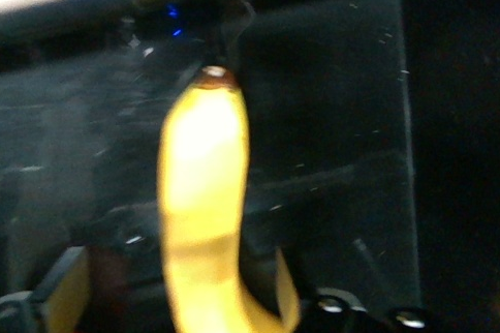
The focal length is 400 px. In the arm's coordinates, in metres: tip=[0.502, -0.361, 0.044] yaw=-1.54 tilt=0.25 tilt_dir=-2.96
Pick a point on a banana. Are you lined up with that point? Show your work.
Banana: at (204, 199)
Going straight down, the gripper lands at: (184, 247)
Offset right in the image: about 0.009 m
Offset up in the image: about 0.024 m
Image right, in the arm's axes = (cos(yaw), sin(yaw)) = (cos(-1.54), sin(-1.54)) = (0.031, -1.000)
Image up, in the arm's axes = (-sin(yaw), cos(yaw)) = (1.000, 0.031)
Move = offset right * image right + offset up * image up = 0.009 * (0.031, -1.000) + 0.024 * (1.000, 0.031) = (0.024, -0.008) m
New position = tip + move = (0.502, -0.361) + (0.024, -0.008) = (0.526, -0.369) m
Length of the move = sqrt(0.024^2 + (-0.008)^2) = 0.025 m
Lined up (within 0.02 m)? 0.025 >= 0.02, so no
